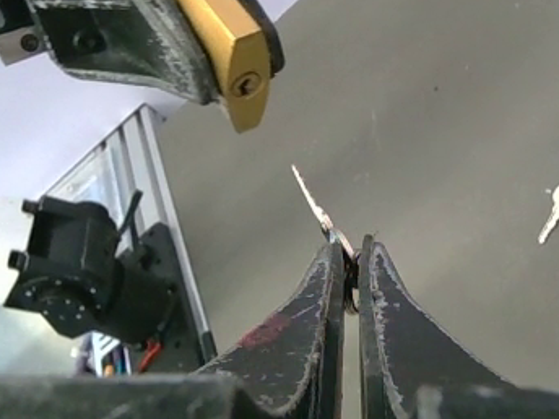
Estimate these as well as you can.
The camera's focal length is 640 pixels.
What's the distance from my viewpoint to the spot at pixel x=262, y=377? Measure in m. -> 0.077 m.
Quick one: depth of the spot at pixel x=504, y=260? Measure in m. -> 0.410 m.
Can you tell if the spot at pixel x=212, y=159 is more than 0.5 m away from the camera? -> Yes.
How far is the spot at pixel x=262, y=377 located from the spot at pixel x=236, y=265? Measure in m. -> 0.502 m.
